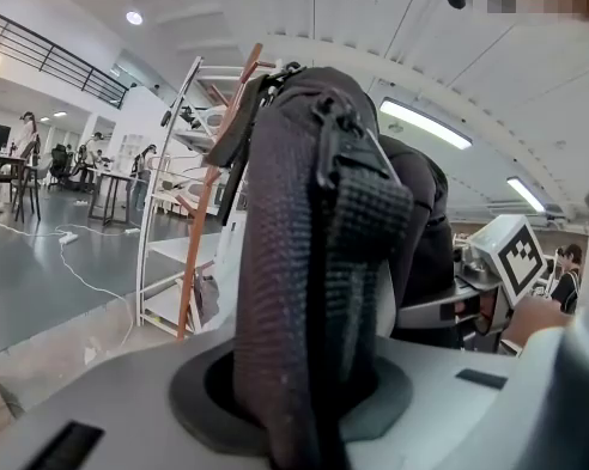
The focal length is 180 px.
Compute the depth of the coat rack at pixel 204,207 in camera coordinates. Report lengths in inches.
Close to 22.5in.

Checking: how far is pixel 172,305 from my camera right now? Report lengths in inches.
About 49.0in.

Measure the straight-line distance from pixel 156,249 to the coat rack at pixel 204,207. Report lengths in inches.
32.0in

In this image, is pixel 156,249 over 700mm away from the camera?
Yes.

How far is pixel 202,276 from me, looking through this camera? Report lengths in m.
About 0.643m from the camera.

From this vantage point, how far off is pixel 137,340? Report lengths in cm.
Estimated at 91.4cm.

